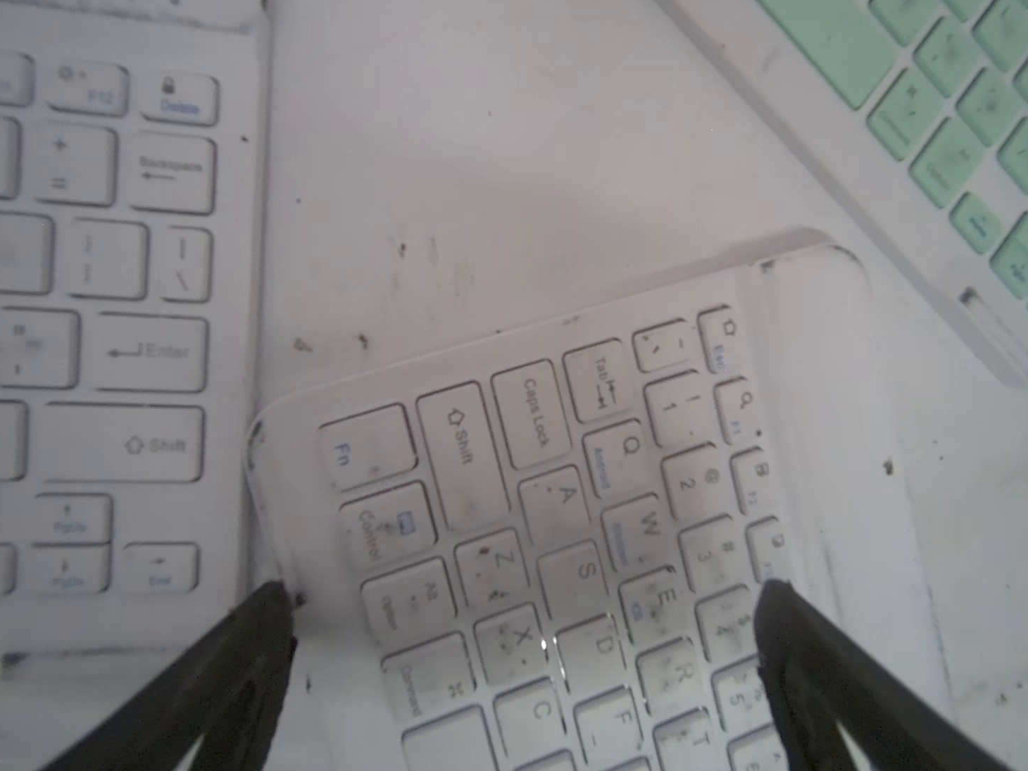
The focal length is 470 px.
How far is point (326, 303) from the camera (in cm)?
10.3
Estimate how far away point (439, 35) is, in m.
0.104
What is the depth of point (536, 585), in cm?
11.0
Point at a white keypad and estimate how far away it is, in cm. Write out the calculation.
Pixel: (596, 365)
Edges: (570, 389), (629, 372)
Size in the image = √((629 - 570)² + (389 - 372)²) = 61 px
Actual size ≈ 1.4 cm
Distance from the camera = focal length × actual size / size in the image = 470 × 1.4 / 61 = 10.8 cm
